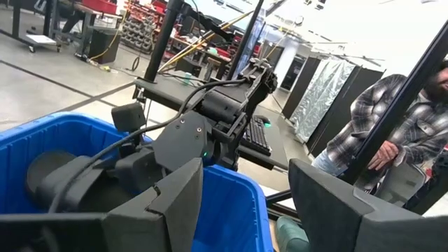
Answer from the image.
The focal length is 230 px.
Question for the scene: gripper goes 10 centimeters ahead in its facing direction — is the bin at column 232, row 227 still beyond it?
Yep

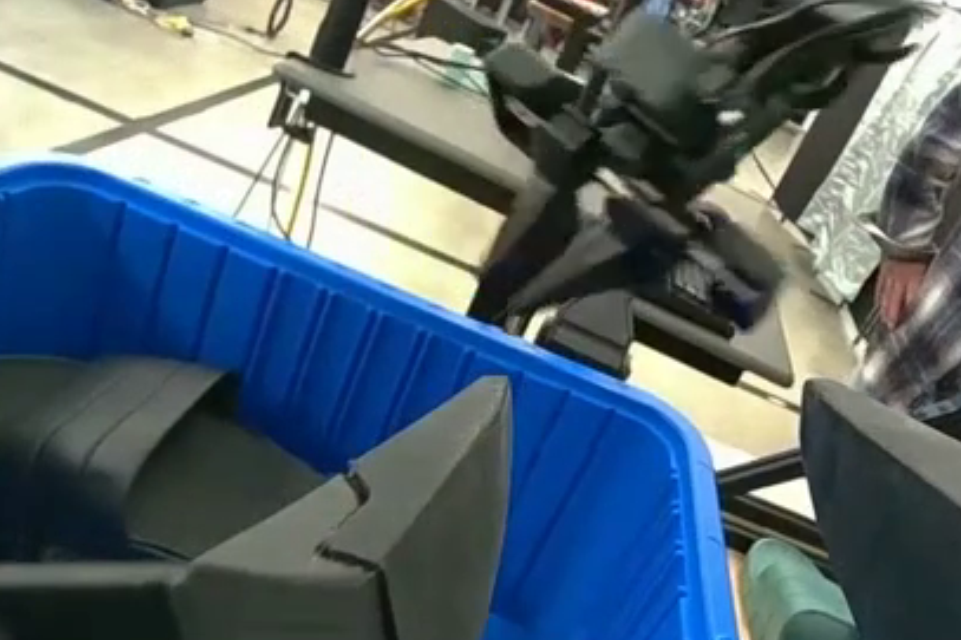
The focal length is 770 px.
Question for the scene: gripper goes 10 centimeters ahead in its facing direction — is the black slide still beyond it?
Yep

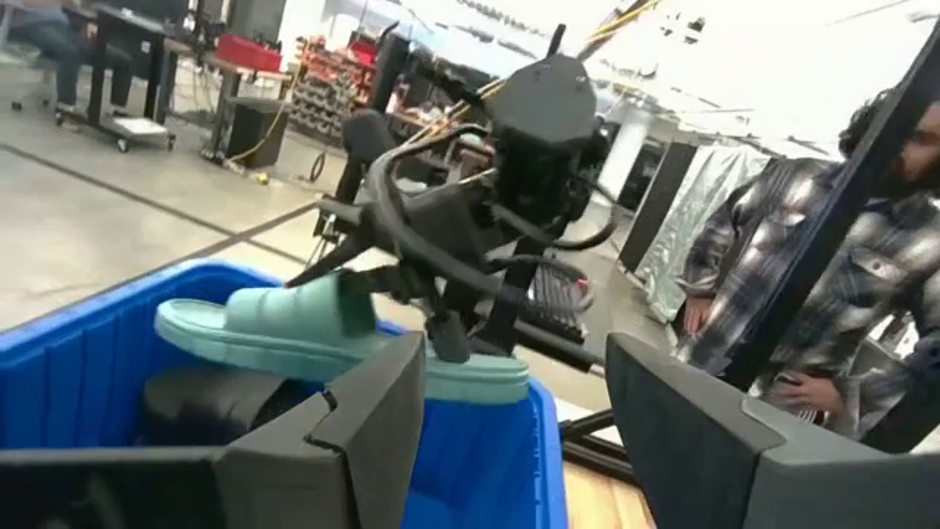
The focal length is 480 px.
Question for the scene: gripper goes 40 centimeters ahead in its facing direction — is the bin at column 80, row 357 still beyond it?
Nope

